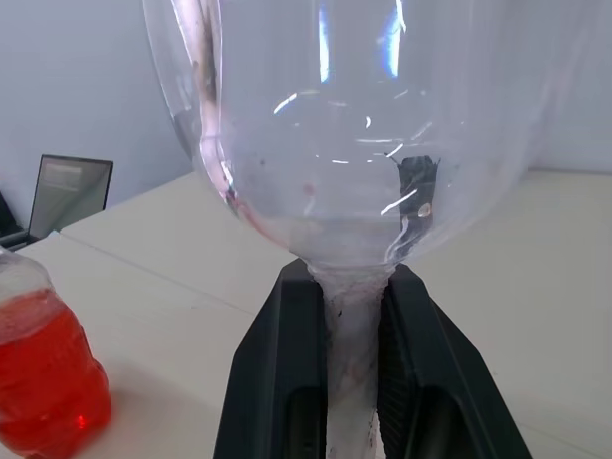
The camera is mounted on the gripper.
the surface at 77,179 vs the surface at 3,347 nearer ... the surface at 3,347
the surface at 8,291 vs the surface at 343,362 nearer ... the surface at 343,362
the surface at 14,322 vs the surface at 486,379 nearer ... the surface at 486,379
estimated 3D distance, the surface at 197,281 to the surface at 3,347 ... 200 mm
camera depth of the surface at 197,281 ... 398 mm
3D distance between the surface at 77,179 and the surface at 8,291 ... 777 mm
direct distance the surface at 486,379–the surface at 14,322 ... 241 mm
